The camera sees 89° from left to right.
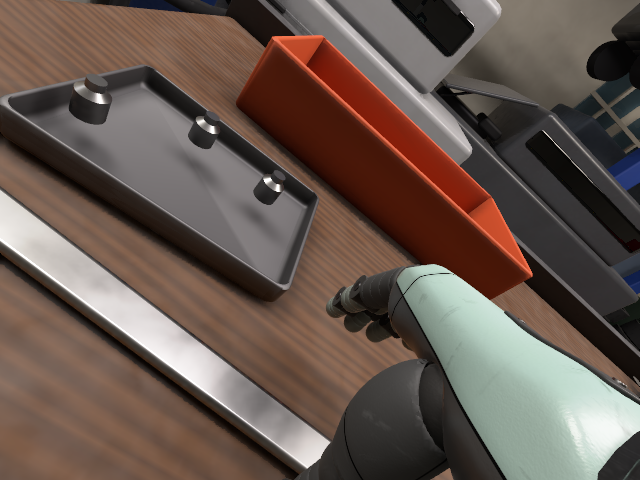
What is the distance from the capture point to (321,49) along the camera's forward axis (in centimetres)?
61.4

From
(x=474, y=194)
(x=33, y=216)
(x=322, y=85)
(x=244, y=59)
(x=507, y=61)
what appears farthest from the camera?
(x=507, y=61)

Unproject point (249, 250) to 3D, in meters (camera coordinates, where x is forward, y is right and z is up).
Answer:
(0.279, -0.061, -0.009)

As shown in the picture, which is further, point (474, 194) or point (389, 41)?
point (389, 41)

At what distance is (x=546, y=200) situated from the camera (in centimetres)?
273.9

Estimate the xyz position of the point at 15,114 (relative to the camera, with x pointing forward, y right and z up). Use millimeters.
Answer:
(196, -184, 76)

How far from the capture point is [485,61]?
14.819 feet

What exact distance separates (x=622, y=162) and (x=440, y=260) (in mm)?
3834

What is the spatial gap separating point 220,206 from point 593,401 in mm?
275

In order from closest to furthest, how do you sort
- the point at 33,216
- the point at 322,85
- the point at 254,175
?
the point at 33,216
the point at 254,175
the point at 322,85

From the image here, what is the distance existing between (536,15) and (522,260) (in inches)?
207.56

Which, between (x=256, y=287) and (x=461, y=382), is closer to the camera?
(x=461, y=382)

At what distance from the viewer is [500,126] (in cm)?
296.3

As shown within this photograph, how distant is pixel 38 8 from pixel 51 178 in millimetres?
222

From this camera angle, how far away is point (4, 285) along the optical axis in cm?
16.2

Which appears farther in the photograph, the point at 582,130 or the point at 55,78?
the point at 582,130

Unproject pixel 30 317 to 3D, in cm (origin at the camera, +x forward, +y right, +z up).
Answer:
(16.1, -14.4, -3.8)

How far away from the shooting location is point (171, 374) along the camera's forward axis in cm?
17.6

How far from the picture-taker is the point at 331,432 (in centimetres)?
22.6

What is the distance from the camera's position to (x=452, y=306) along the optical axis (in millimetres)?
102

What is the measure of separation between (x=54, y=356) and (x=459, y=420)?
182mm

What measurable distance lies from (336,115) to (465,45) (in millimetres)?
1687

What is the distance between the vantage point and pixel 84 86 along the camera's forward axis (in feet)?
0.703
